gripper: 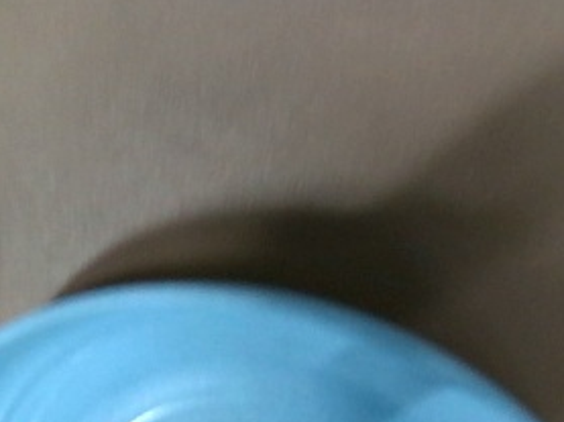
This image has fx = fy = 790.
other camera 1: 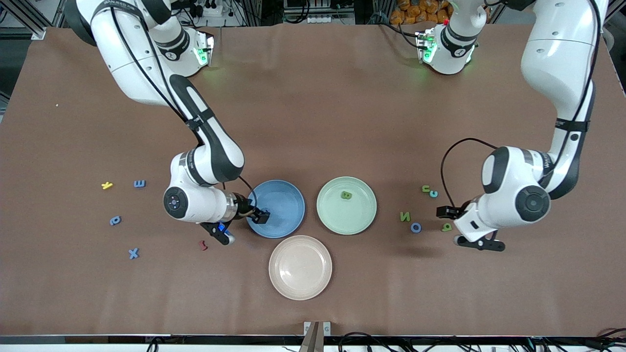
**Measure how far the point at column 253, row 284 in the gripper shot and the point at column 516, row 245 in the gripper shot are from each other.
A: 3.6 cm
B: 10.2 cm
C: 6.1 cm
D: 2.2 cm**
C

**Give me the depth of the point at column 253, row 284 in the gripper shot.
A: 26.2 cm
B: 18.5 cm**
B

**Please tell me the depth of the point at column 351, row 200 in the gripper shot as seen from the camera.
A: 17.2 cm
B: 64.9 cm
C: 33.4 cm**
A

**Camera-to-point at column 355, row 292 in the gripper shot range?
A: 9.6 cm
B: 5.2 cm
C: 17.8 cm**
C

